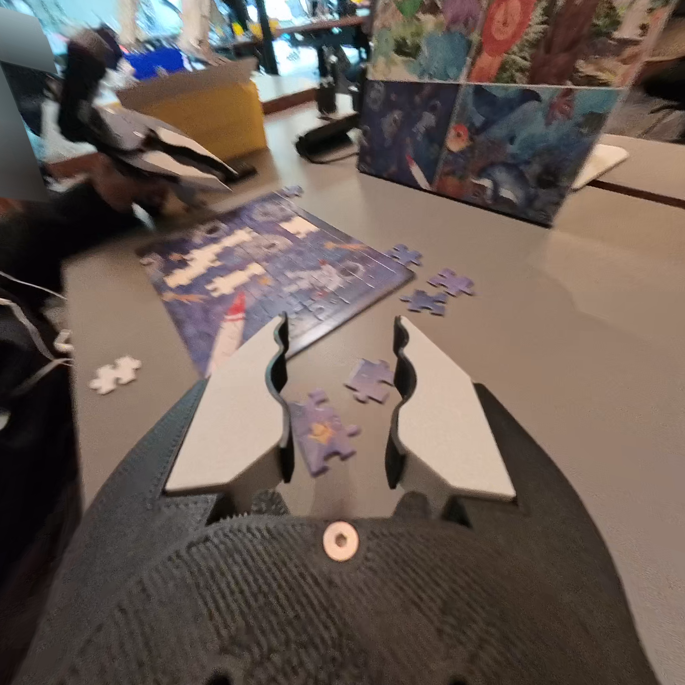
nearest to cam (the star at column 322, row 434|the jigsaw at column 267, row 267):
star
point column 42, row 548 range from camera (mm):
206
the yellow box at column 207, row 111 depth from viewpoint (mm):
503
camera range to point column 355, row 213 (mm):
375
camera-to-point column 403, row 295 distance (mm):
265
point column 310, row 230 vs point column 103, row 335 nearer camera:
point column 103, row 335
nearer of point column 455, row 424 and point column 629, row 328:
point column 455, row 424
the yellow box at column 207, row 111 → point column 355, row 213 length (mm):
369
